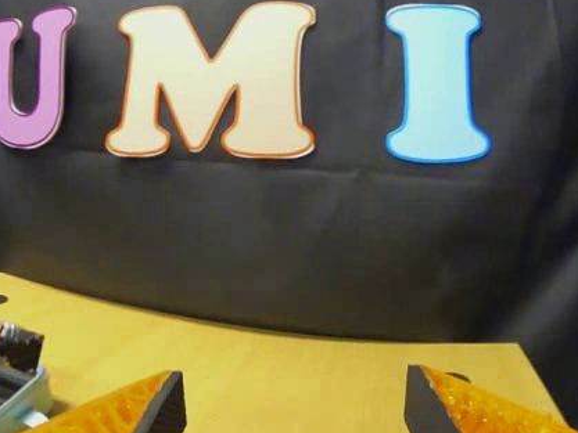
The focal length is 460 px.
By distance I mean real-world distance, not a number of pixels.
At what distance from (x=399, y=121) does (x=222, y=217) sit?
35.4 cm

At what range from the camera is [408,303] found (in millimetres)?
752

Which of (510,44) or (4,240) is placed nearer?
(510,44)

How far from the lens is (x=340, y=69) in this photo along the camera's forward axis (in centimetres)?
70.5

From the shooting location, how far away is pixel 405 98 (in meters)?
0.694

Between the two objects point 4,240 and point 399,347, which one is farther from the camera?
point 4,240

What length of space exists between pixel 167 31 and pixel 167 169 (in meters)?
0.289

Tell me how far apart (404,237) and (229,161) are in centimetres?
32.8

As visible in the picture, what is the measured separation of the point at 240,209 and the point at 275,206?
0.060 metres

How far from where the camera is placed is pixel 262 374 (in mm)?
635

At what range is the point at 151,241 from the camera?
787 mm

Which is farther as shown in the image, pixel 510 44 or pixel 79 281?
pixel 79 281

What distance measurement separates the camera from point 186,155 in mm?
749

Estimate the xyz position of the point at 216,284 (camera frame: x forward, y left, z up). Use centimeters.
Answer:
(78.7, 13.0, -14.0)

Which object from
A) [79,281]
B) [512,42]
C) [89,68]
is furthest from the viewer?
[79,281]

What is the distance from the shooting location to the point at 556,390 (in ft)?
2.512

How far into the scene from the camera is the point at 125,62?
0.732m

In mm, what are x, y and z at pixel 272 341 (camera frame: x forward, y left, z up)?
(748, 29, -248)

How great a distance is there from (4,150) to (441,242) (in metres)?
0.876

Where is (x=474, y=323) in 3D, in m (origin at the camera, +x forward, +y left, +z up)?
(0.753, -0.341, -0.231)

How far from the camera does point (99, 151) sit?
762 mm

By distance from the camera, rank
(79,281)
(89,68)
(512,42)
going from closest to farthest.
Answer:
1. (512,42)
2. (89,68)
3. (79,281)

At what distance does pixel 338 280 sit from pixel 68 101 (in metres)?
0.629
